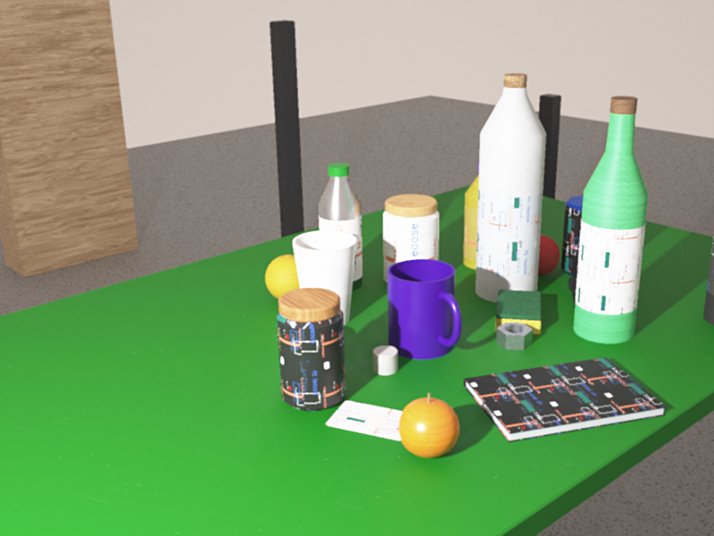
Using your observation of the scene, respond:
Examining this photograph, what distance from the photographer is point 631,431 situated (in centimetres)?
87.7

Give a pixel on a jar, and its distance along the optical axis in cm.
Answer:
(311, 348), 89.6 cm

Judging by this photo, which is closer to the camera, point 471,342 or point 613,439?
point 613,439

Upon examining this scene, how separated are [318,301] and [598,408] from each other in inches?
12.54

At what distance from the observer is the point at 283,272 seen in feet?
3.88

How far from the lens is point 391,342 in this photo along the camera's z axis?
105.9 cm

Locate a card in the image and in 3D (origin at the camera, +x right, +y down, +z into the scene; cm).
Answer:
(367, 420), at (1.1, 16.3, 90.7)

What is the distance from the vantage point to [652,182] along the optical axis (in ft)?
14.78

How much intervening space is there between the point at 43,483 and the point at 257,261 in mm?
624

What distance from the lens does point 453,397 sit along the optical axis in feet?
3.12

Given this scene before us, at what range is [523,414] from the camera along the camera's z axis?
2.934 feet

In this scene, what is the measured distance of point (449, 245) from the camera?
4.707 ft

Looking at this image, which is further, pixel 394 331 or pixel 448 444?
pixel 394 331

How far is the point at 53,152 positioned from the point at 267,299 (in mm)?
2391

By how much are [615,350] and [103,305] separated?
0.71 metres

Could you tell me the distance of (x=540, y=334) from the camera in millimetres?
1099

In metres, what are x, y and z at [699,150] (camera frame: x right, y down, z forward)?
(2.084, -0.715, 5.171)

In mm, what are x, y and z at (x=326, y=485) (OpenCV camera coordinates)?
(-29, 205, 800)
